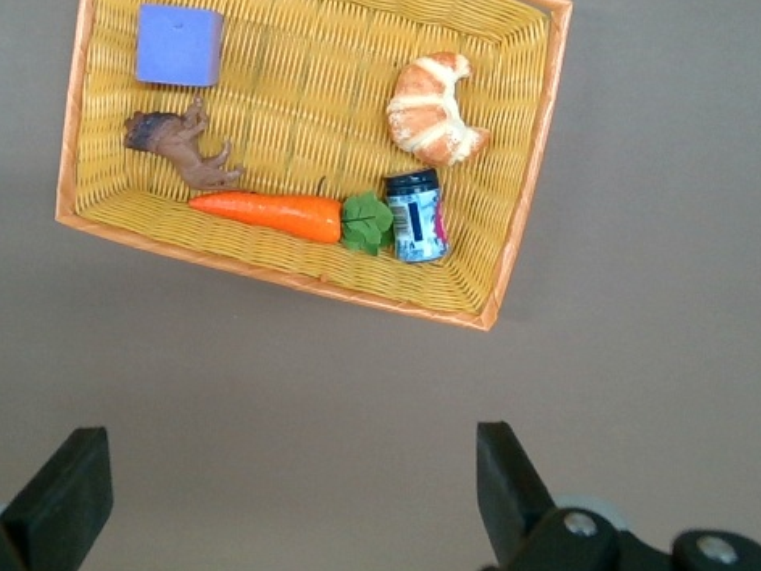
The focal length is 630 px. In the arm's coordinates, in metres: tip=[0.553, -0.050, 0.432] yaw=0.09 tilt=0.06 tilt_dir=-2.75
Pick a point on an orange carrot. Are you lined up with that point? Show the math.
Orange carrot: pixel (310, 218)
Where the gripper would land: (348, 213)
Offset right in the picture ≈ -0.034 m
Offset up in the picture ≈ -0.005 m
Picture right, in the arm's axes = (cos(yaw), sin(yaw)) = (cos(0.09), sin(0.09)) = (0.996, 0.090)
Picture up, in the arm's axes = (-sin(yaw), cos(yaw)) = (-0.090, 0.996)
Move = offset right * picture right + offset up * picture up = -0.034 * (0.996, 0.090) + (-0.005) * (-0.090, 0.996) = (-0.033, -0.008) m
New position = tip + move = (0.553, -0.050) + (-0.033, -0.008) = (0.520, -0.058) m
Length of the move = sqrt((-0.033)^2 + (-0.008)^2) = 0.034 m
Lined up (within 0.02 m)? 0.034 >= 0.02, so no
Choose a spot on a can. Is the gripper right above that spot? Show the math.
Can: pixel (415, 194)
Where the gripper would land: (348, 213)
Offset right in the picture ≈ 0.059 m
Offset up in the picture ≈ 0.017 m
Picture right, in the arm's axes = (cos(yaw), sin(yaw)) = (cos(0.09), sin(0.09)) = (0.996, 0.090)
Picture up, in the arm's axes = (-sin(yaw), cos(yaw)) = (-0.090, 0.996)
Move = offset right * picture right + offset up * picture up = 0.059 * (0.996, 0.090) + 0.017 * (-0.090, 0.996) = (0.057, 0.022) m
New position = tip + move = (0.553, -0.050) + (0.057, 0.022) = (0.610, -0.028) m
Length of the move = sqrt(0.057^2 + 0.022^2) = 0.061 m
Lined up (within 0.02 m)? 0.061 >= 0.02, so no
